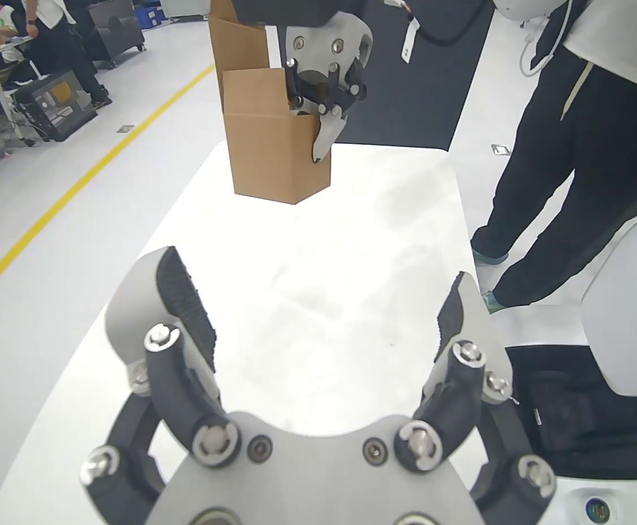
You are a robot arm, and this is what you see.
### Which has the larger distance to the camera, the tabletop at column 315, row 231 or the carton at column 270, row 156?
tabletop

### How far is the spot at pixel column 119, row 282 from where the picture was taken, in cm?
126.4

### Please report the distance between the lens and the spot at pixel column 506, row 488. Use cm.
6.2

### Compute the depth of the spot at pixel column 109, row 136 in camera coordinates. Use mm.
2104

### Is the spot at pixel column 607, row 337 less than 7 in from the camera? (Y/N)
N

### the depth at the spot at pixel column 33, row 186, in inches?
69.2

